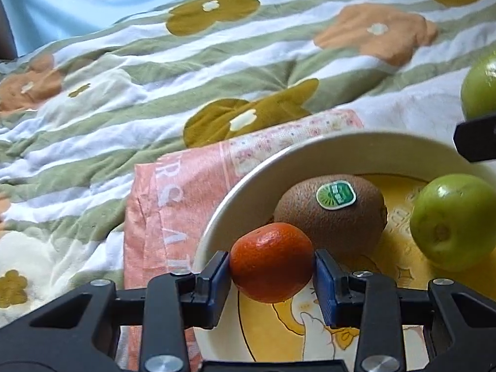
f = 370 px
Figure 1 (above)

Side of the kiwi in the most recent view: right.
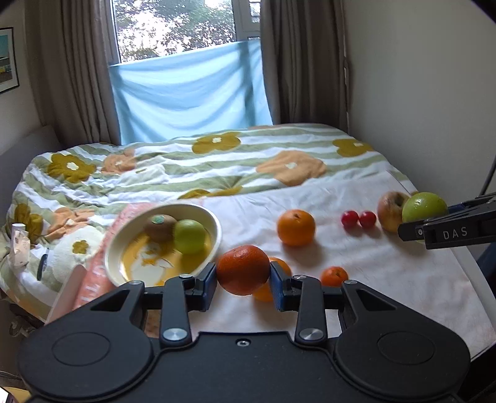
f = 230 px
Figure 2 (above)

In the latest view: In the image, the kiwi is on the left.
